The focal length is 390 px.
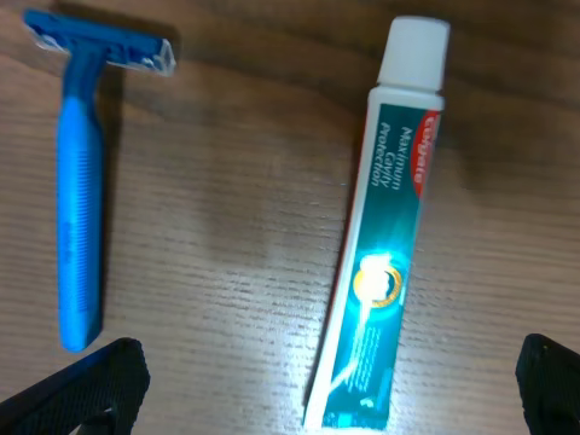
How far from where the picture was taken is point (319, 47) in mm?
123

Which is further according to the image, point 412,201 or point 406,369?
point 406,369

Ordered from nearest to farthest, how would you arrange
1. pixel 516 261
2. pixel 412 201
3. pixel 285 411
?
1. pixel 412 201
2. pixel 516 261
3. pixel 285 411

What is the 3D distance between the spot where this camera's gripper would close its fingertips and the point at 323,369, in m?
0.047

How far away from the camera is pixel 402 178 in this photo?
0.108 metres

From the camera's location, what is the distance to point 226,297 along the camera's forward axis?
14.7cm

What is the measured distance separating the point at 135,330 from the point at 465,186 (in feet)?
0.434

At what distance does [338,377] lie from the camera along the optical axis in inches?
5.34

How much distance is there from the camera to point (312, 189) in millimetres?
134

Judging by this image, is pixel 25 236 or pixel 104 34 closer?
pixel 104 34

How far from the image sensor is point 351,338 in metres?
0.128

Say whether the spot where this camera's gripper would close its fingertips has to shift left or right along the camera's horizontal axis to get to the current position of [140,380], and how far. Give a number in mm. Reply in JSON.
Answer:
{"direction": "left", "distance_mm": 43}

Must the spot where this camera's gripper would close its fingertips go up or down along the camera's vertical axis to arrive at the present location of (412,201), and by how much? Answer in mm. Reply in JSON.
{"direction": "up", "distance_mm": 39}

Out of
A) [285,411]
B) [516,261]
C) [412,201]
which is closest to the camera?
[412,201]

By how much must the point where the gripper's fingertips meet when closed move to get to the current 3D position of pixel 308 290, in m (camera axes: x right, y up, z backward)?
(0.000, 0.008, -0.048)

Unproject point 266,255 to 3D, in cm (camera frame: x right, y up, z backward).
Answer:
(-0.8, -1.4, -14.1)

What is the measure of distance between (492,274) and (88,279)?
0.140 meters

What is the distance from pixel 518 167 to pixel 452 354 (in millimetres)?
72

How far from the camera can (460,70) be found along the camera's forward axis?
0.391 ft

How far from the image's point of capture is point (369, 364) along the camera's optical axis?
0.132 meters

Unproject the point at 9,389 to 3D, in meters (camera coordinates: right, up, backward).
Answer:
(-0.114, -0.070, -0.169)

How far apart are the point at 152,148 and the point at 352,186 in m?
0.069

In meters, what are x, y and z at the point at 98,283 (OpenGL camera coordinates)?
(-0.067, -0.023, -0.144)

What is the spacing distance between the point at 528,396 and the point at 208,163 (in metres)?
0.114

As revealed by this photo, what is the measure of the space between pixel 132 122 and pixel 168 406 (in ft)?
0.365

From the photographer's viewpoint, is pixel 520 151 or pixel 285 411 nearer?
pixel 520 151

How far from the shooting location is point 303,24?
12.2cm
